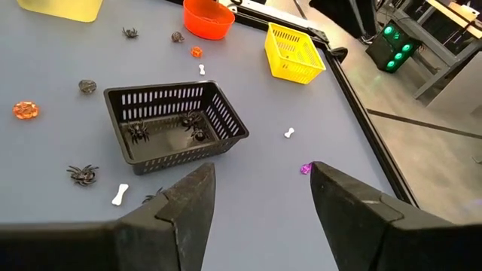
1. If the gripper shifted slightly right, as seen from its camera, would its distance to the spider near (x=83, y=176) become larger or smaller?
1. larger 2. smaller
1
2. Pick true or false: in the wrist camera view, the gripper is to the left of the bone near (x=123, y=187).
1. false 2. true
1
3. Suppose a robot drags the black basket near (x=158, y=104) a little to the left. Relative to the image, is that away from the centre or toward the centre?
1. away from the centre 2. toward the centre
1
